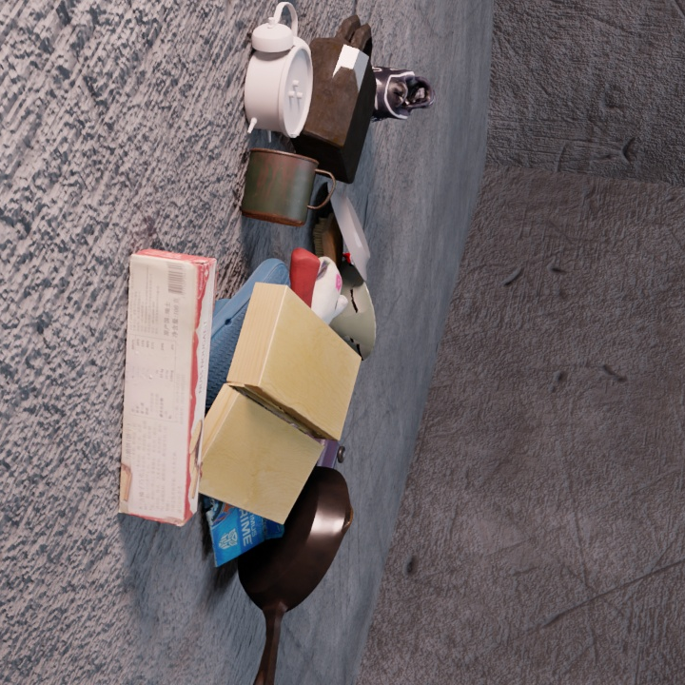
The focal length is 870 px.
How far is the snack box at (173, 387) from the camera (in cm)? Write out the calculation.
Edge pixels: (173, 253), (158, 521)
Actual size ~ 26.7 cm
Size in pixels = sqrt((173 - 158)**2 + (521 - 253)**2) = 268 px
Depth = focal length * actual size / size in pixels = 870 * 26.7 / 268 = 86.7 cm
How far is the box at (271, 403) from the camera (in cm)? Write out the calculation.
Edge pixels: (291, 288), (211, 498)
Actual size ~ 27.6 cm
Size in pixels = sqrt((291 - 211)**2 + (498 - 288)**2) = 225 px
Depth = focal length * actual size / size in pixels = 870 * 27.6 / 225 = 106.7 cm
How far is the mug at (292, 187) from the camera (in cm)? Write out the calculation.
Edge pixels: (244, 178), (332, 195)
Actual size ~ 10.9 cm
Size in pixels = sqrt((332 - 244)**2 + (195 - 178)**2) = 90 px
Depth = focal length * actual size / size in pixels = 870 * 10.9 / 90 = 105.4 cm
